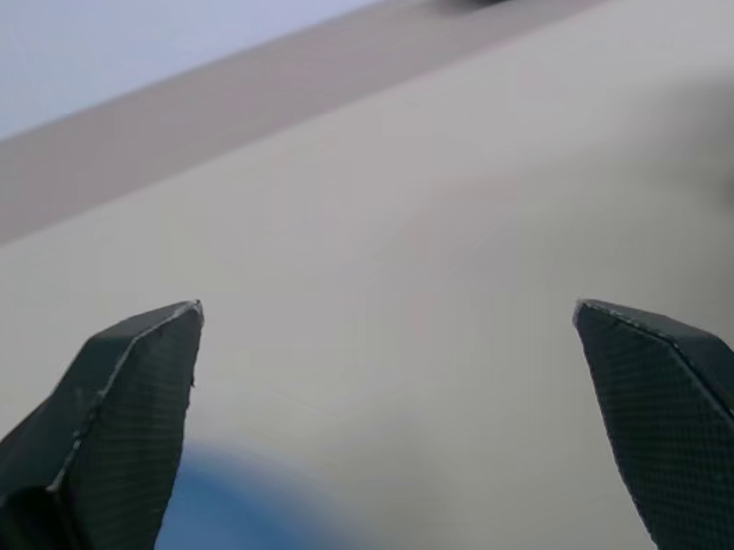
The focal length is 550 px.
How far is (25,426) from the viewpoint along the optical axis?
0.199 ft

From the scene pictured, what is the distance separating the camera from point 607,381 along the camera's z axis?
0.10 metres

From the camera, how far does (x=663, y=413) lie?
3.03 inches

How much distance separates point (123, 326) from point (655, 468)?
3.13 inches

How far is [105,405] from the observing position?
6.3 centimetres

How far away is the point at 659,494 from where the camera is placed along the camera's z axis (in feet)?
0.26

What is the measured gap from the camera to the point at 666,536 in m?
0.08

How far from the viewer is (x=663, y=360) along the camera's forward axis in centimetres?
7.6

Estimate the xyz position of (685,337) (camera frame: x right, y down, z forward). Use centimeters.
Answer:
(4.3, 0.9, 7.6)

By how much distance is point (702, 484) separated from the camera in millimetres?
70

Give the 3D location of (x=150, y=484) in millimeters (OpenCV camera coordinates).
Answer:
(-30, 29, 75)

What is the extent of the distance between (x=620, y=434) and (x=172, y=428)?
7.2cm

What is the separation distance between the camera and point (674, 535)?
3.03 inches

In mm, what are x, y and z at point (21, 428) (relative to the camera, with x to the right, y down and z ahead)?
(-39, 18, 60)
